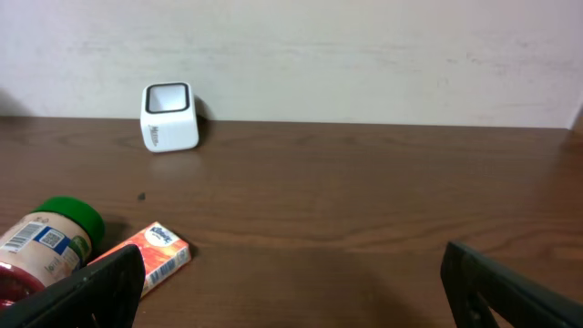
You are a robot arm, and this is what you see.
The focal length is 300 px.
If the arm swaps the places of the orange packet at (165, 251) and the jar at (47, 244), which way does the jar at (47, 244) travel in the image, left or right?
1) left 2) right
2
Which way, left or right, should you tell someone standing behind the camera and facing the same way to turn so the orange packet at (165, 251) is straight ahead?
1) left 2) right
1
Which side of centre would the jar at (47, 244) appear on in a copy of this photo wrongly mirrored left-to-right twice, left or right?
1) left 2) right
1
